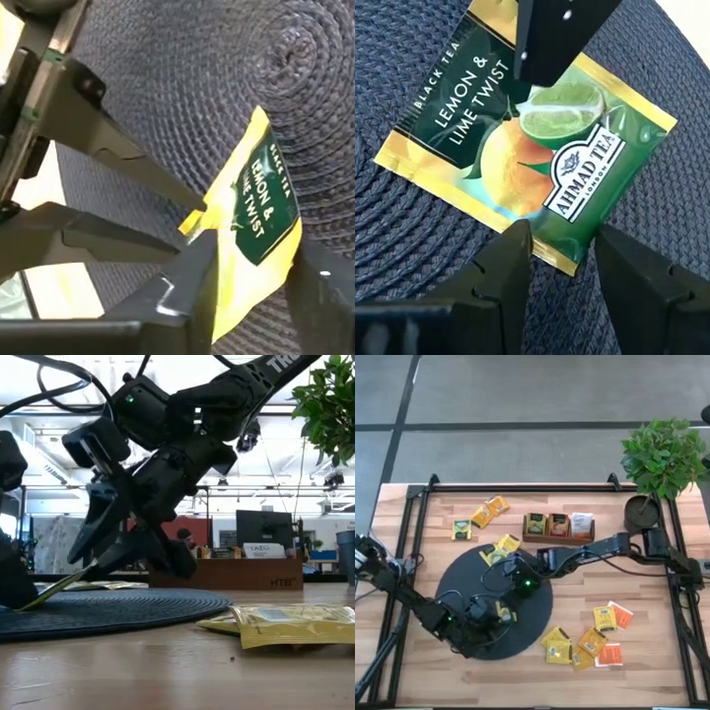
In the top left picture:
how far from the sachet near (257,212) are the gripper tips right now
1.2 centimetres.
